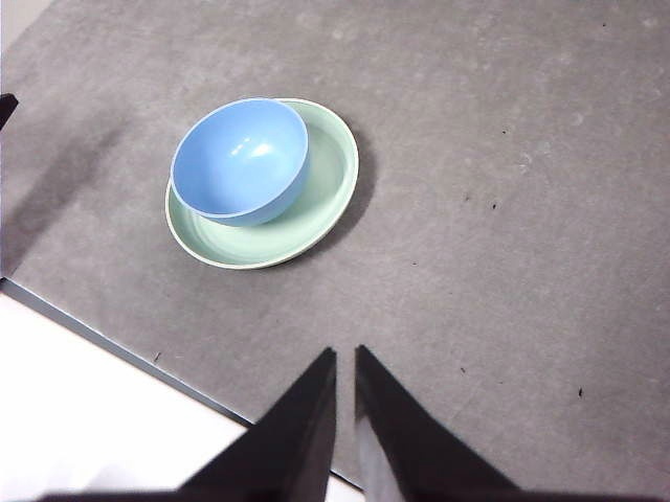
Can you measure point (105, 480) to point (99, 46) (millimeters)?
about 574 millimeters
distance from camera to point (108, 29) (millimeters)?
about 685 millimeters
Is the distance from the camera to point (127, 226) greater than the distance to point (105, 480)? True or false?
true
Which is nearer to the camera, would you say: point (516, 50) or point (99, 46)?
point (516, 50)
distance from camera to point (23, 326) (millimeters)?
about 478 millimeters
